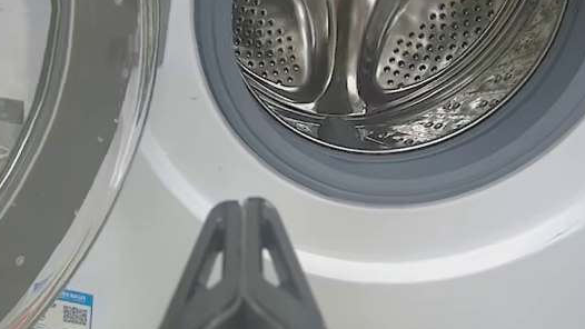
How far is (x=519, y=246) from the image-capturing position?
0.537 metres

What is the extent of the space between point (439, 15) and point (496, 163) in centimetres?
37.6

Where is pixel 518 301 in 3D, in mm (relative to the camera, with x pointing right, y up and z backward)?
(229, -140, -564)

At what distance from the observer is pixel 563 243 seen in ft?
1.729

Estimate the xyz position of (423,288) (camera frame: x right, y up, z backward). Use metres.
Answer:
(0.131, -0.126, -0.557)

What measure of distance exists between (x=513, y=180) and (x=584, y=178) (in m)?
0.062

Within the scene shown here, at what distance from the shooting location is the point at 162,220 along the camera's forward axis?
51.3cm

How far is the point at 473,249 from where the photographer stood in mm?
550

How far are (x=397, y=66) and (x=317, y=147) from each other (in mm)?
373

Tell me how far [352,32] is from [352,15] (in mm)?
26

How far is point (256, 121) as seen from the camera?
49.0 cm

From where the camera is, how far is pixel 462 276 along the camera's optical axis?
1.793 feet

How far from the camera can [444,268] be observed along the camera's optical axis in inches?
21.69

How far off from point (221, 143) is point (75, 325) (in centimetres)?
28.5

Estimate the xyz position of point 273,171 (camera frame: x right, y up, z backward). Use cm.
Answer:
(-1.9, -0.7, -51.0)

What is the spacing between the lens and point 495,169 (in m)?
0.509

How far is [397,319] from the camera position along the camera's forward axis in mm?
580

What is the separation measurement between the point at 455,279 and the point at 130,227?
323mm
